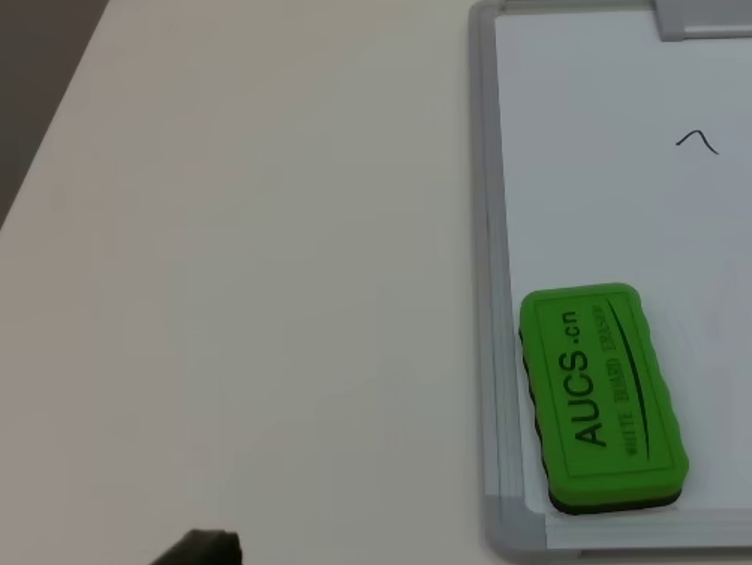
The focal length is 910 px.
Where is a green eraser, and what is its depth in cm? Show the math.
Location: (614, 457)
Endpoints: (535, 410), (666, 385)
Apparent size = sqrt((666 - 535)^2 + (410 - 385)^2) = 133 px
True size: about 5.6 cm
Depth = focal length * true size / apparent size = 910 * 5.6 / 133 = 38.3 cm
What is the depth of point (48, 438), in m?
0.39
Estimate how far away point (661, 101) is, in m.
0.52
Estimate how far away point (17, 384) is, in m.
0.41
